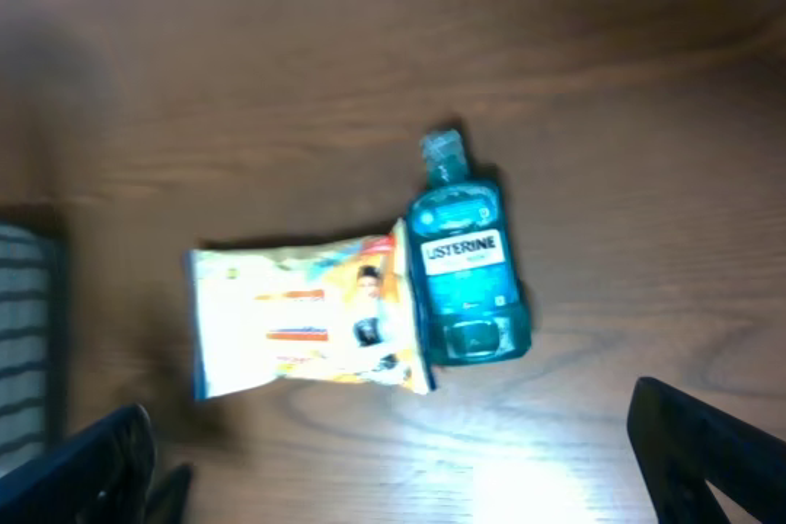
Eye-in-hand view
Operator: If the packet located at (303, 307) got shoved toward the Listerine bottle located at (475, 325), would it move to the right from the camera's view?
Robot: yes
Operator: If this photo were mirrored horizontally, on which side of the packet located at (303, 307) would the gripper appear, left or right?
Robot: left
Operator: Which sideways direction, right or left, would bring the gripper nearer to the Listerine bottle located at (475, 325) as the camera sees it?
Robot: right
